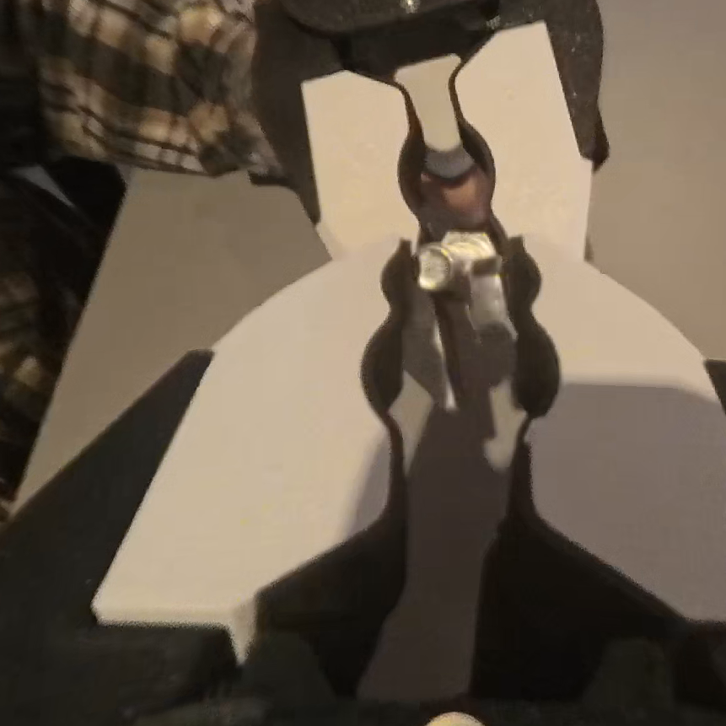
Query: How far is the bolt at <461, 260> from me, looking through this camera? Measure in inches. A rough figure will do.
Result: 6
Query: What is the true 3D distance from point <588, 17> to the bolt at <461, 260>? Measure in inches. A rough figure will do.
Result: 3
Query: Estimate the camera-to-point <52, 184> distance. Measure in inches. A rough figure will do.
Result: 21
